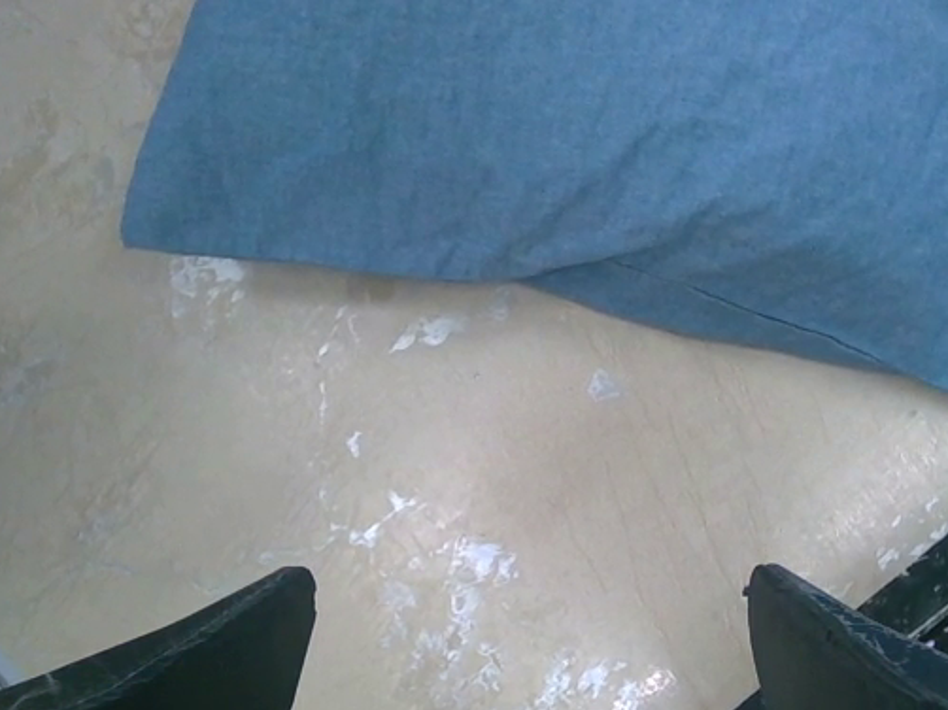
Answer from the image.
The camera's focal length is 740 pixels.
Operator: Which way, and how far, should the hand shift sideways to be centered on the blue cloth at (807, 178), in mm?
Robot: 107mm to the right
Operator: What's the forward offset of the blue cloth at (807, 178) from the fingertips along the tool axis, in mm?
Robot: 206mm
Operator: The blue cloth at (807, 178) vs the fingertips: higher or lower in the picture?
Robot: higher
